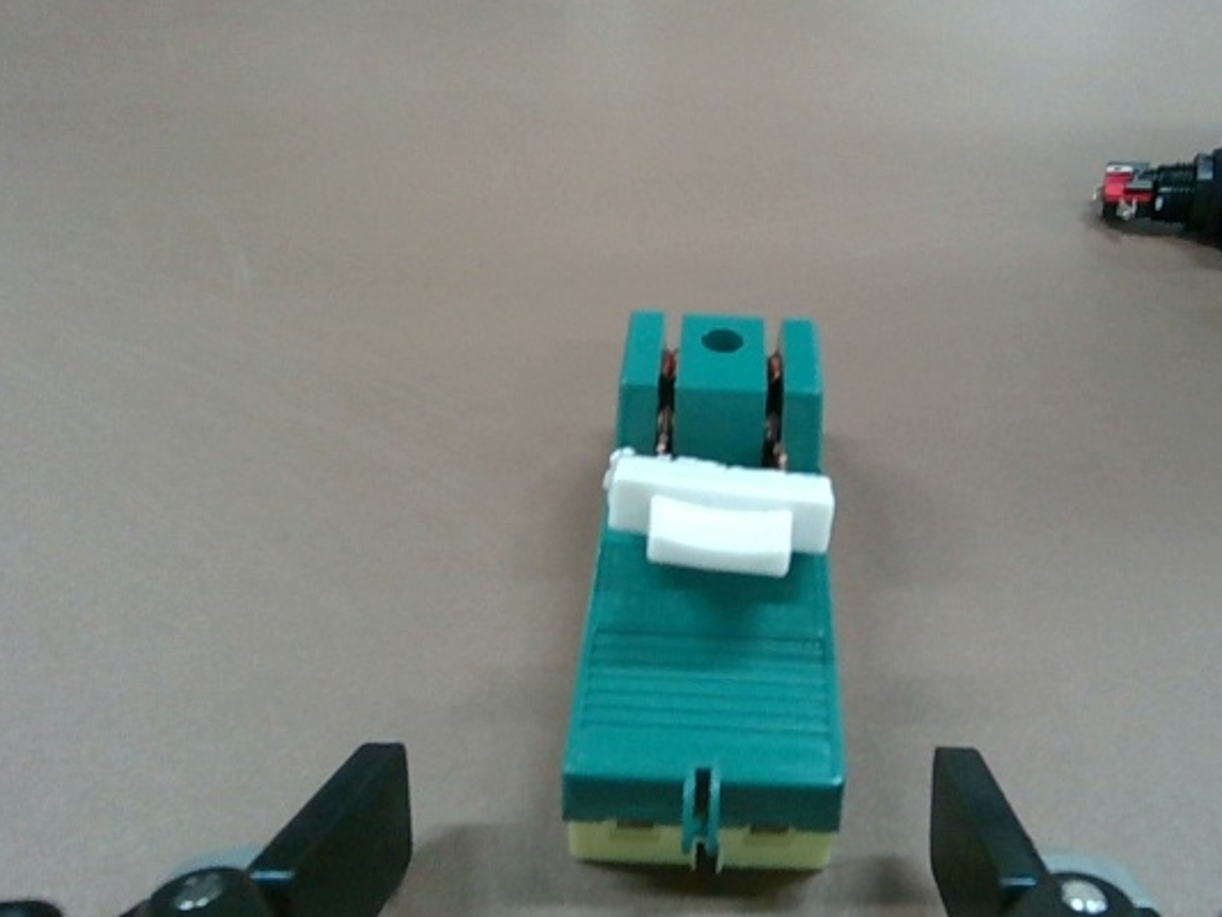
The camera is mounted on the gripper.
How big is the switch at pixel (714, 633) along its longest side? (in cm) A rough figure will do. Answer in JSON.
Answer: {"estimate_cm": 11}
Check whether the width of the switch at pixel (714, 633) is under 7cm. Answer in JSON.
Answer: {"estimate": true}
Please report the distance between the lens and the switch at pixel (714, 633). (in cm) A rough figure will do. Answer in JSON.
Answer: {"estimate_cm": 15}
